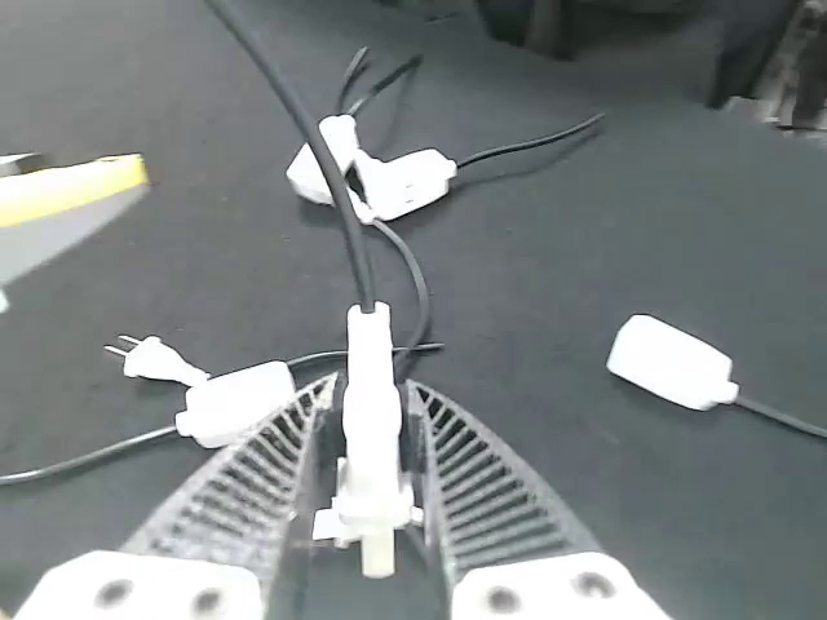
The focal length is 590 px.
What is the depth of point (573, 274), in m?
0.331
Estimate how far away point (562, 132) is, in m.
0.390
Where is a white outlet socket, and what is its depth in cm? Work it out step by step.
Position in the image: (672, 363)
Edge pixels: (617, 336), (737, 396)
Size in the image = √((737 − 617)² + (396 − 336)²) = 134 px
Physical size ≈ 6.3 cm
Depth = focal length × physical size / size in the image = 590 × 6.3 / 134 = 27.7 cm
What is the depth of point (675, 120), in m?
0.395
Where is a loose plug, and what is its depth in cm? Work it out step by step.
Position in the image: (144, 358)
Edge pixels: (155, 378), (161, 339)
Size in the image = √((161 − 155)² + (378 − 339)²) = 39 px
Physical size ≈ 2.1 cm
Depth = focal length × physical size / size in the image = 590 × 2.1 / 39 = 31.8 cm
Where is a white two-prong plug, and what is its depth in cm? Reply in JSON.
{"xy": [365, 426], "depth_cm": 11.8}
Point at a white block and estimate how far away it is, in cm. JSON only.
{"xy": [234, 401], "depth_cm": 27.8}
